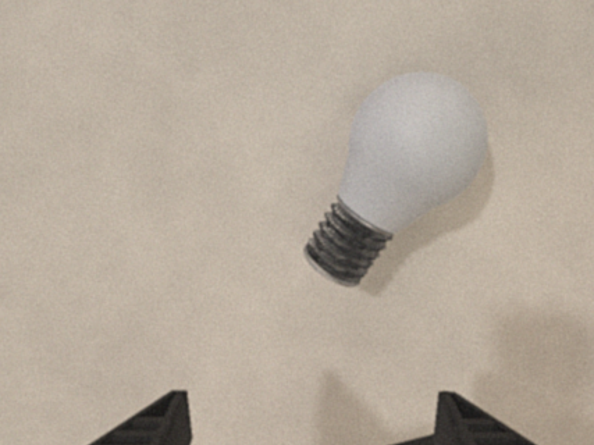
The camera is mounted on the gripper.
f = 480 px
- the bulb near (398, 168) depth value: 15 cm
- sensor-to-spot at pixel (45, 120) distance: 19 cm
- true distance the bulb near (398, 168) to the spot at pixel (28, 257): 17 cm
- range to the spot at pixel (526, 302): 21 cm
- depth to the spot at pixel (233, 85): 18 cm
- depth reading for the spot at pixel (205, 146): 19 cm
